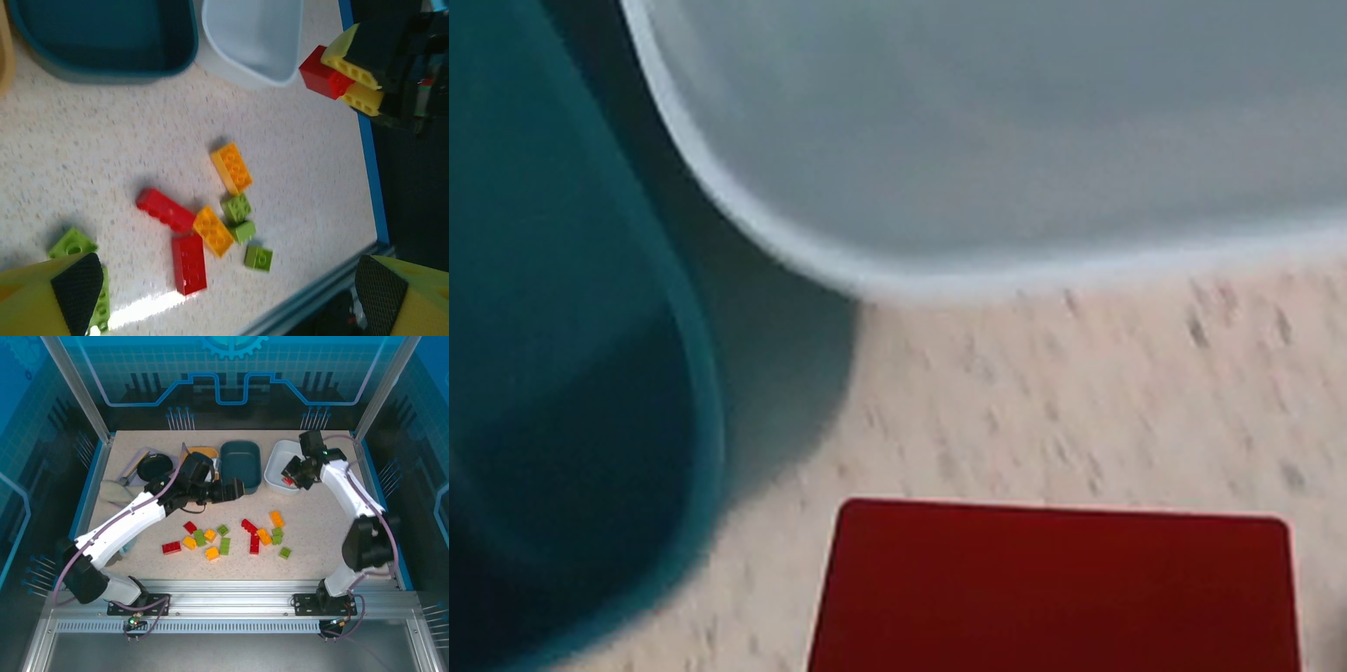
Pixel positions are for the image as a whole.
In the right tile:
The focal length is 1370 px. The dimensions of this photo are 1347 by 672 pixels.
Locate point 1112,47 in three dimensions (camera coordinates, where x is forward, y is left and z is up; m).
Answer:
(0.238, -0.038, 0.051)

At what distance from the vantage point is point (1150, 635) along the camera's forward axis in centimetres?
8.8

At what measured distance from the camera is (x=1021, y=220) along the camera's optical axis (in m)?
0.201

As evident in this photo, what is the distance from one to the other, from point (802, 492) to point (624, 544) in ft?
0.150

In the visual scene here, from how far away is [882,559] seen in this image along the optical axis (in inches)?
3.71

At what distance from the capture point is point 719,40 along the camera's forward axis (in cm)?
21.6

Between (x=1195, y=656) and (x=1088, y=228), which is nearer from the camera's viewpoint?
(x=1195, y=656)

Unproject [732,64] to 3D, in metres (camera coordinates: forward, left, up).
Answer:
(0.218, 0.026, 0.043)

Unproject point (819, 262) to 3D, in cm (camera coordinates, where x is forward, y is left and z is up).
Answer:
(20.3, 1.1, 1.1)

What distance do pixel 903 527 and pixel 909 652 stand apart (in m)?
0.010

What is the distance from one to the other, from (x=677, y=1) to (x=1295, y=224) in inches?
4.01

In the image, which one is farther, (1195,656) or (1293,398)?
(1293,398)

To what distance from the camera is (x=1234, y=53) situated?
0.228m

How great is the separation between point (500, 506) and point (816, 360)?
4.65 inches

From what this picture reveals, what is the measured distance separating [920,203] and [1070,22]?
4.9 centimetres

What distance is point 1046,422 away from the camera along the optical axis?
0.875ft

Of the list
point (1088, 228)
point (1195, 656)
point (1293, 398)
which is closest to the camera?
point (1195, 656)

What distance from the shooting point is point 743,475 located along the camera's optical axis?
0.237m

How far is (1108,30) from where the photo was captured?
238 millimetres

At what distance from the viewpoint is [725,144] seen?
0.211 m

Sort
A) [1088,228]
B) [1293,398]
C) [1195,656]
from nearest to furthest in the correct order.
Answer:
[1195,656], [1088,228], [1293,398]

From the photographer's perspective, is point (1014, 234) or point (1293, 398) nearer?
point (1014, 234)

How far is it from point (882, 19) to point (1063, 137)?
0.040m
